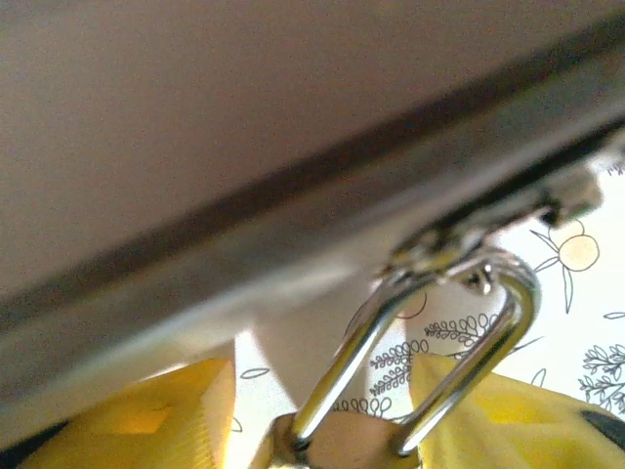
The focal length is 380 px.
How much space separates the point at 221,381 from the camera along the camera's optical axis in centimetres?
8.3

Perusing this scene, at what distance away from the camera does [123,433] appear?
0.203 feet

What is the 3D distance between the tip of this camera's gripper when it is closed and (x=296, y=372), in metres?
0.007

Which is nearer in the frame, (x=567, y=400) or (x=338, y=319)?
(x=567, y=400)

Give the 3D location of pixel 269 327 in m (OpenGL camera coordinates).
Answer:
(-0.012, -0.024, -0.098)

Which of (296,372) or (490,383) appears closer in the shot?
(490,383)

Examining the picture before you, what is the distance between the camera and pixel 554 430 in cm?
5.9

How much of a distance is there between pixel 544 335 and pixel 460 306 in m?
0.022

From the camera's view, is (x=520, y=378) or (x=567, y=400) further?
(x=520, y=378)

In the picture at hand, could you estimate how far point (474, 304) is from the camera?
9.8cm

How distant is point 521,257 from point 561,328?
0.066 feet

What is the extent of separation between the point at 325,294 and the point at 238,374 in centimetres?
3.0

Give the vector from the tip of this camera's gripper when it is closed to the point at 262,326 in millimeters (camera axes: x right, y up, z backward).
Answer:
(-16, 11, -5)

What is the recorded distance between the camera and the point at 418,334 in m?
0.097

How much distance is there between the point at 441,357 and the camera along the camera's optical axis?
0.285 feet

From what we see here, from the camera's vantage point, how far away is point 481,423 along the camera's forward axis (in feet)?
0.200

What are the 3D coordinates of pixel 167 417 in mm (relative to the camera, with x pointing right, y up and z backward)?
(-26, -32, -66)

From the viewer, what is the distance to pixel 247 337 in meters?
0.098

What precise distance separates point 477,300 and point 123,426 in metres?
0.084

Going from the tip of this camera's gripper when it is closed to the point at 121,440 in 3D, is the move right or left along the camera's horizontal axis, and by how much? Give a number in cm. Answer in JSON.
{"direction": "left", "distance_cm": 3.2}

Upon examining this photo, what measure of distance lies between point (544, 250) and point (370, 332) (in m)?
0.065

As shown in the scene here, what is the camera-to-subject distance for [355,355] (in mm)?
66

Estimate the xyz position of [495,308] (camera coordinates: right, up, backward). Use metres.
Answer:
(0.047, -0.019, -0.098)
